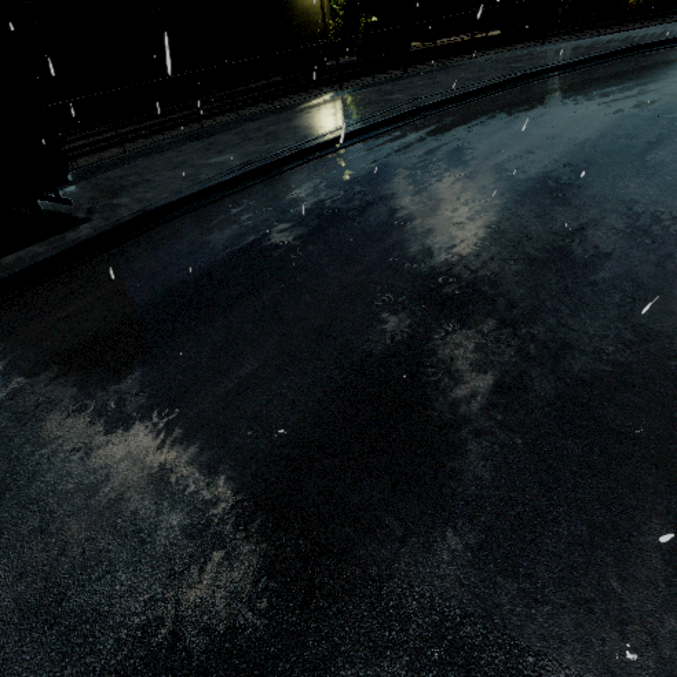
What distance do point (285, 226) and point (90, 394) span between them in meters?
4.82

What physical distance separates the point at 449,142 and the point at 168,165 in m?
8.15

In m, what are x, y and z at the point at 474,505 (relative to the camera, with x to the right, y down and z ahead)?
(0.97, 1.22, 3.26)

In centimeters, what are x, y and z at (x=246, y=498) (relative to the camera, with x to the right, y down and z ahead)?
(-75, 130, 351)

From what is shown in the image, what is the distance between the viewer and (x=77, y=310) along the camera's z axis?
6.66 meters

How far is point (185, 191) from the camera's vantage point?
10332 mm

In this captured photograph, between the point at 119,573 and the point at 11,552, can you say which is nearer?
the point at 119,573

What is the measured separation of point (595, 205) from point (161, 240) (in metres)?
7.75

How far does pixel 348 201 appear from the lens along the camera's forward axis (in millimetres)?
9004

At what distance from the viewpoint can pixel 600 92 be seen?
13.7 m

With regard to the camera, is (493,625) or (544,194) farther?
(544,194)

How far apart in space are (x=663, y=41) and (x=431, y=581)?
2404cm

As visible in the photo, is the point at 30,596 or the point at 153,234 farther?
the point at 153,234

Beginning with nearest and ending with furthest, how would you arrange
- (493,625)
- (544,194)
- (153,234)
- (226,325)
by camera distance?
(493,625), (226,325), (544,194), (153,234)

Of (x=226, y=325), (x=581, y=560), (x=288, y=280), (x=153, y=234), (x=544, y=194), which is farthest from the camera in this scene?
(x=153, y=234)

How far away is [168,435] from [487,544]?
2.95 m

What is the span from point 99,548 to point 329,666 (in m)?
1.97

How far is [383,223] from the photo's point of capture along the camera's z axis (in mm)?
7819

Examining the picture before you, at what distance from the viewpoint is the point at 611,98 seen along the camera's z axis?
508 inches

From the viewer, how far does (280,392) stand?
4.52m

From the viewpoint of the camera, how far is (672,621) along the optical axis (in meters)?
2.57

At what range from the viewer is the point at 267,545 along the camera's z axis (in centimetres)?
317

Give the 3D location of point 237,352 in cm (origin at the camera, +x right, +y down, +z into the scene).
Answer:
(-122, 17, 519)
